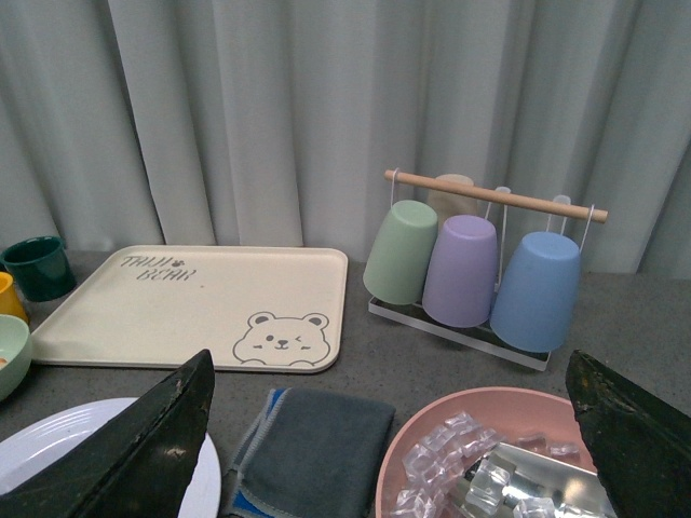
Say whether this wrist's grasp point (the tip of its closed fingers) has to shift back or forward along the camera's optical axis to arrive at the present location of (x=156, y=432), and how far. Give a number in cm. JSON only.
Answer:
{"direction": "back", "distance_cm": 2.6}

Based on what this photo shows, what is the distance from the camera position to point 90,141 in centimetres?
61.6

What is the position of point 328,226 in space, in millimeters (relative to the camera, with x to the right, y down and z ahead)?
(-28, -62, 695)

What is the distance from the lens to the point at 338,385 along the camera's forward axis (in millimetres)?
472

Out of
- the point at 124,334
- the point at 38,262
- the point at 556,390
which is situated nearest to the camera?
the point at 556,390

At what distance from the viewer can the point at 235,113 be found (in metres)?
0.572

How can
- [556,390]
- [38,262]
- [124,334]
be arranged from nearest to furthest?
[556,390] → [124,334] → [38,262]

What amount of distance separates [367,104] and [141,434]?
55.8 cm

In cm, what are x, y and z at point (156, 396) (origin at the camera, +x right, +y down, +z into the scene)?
(-3.6, 2.5, 8.0)

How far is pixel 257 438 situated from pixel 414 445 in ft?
0.516

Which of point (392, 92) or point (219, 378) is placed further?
point (392, 92)

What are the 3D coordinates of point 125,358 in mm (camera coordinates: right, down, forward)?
(-260, 112, 504)

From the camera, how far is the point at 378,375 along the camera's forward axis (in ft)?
1.593

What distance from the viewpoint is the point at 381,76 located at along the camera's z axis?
55.1 centimetres

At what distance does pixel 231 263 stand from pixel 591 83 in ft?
1.844

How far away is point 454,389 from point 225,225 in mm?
446

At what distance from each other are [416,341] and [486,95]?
331 mm

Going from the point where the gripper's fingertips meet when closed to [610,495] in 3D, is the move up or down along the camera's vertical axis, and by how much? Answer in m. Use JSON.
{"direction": "down", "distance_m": 0.025}

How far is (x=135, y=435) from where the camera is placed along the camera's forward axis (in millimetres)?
71

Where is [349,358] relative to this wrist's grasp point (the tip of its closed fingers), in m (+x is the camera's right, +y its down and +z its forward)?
(-0.004, 0.089, 0.408)

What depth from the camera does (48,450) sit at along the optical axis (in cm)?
37.9

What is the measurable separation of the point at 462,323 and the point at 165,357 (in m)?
0.346

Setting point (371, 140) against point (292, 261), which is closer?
point (371, 140)

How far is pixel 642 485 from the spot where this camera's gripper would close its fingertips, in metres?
0.055

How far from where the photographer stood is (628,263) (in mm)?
669

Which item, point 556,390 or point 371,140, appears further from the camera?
point 371,140

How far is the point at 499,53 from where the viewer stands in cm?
52.7
